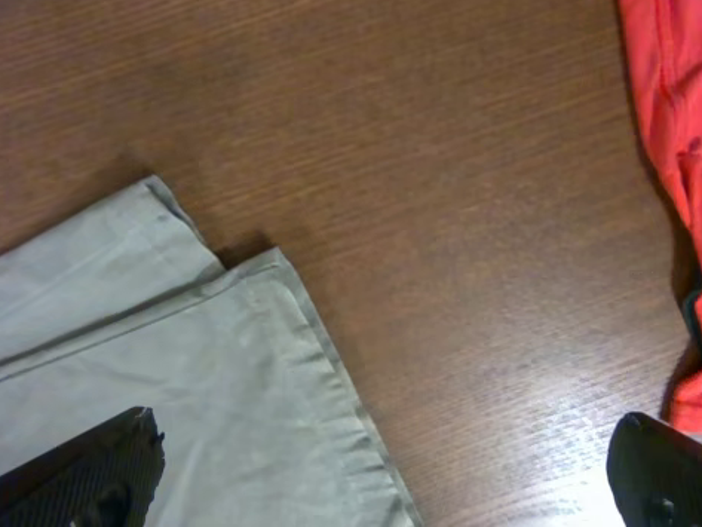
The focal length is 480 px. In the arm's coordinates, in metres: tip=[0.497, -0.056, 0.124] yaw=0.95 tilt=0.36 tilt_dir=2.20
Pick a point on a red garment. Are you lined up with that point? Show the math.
Red garment: at (680, 24)
Where the gripper would land: (352, 308)
Offset right in the image ≈ 0.152 m
Offset up in the image ≈ 0.132 m
Image right, in the arm's axes = (cos(yaw), sin(yaw)) = (cos(0.95), sin(0.95)) = (0.582, 0.813)
Image up, in the arm's axes = (-sin(yaw), cos(yaw)) = (-0.813, 0.582)
Move = offset right × image right + offset up × image up = 0.152 × (0.582, 0.813) + 0.132 × (-0.813, 0.582) = (-0.019, 0.200) m
Goal = tip + move = (0.497, -0.056) + (-0.019, 0.200) = (0.478, 0.144) m
Length of the move = √((-0.019)² + 0.200²) = 0.201 m
Lined up (within 0.02 m)? 0.201 ≥ 0.02, so no
